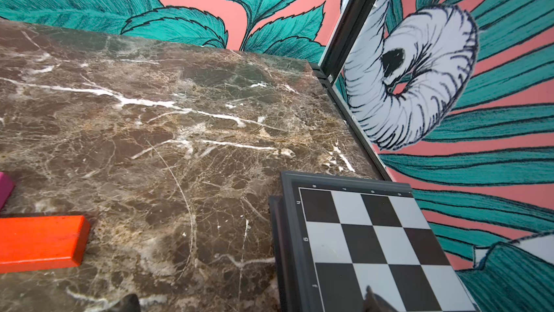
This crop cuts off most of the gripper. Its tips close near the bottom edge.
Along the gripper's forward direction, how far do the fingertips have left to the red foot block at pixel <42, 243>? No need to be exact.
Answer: 4 centimeters
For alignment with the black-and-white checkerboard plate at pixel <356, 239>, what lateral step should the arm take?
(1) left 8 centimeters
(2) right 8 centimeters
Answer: (2)
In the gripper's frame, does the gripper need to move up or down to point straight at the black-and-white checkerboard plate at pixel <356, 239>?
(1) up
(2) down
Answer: (2)
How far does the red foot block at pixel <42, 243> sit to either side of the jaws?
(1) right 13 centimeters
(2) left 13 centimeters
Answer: (2)
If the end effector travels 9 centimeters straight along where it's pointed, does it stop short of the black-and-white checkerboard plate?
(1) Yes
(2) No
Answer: (2)
